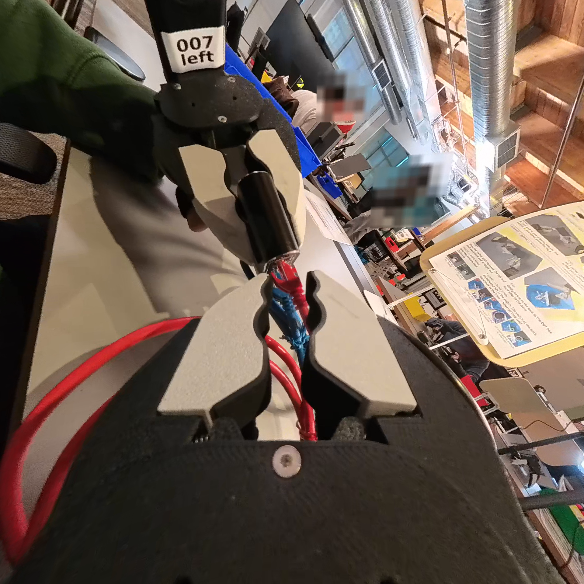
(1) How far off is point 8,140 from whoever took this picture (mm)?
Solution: Approximately 261 mm
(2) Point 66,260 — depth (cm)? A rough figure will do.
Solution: Approximately 15 cm
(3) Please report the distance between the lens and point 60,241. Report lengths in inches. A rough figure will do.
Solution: Approximately 6 in
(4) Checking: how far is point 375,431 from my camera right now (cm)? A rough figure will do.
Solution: Approximately 6 cm
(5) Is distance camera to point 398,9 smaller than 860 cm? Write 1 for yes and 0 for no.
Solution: 1
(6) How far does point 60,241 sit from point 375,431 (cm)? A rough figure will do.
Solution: Approximately 21 cm
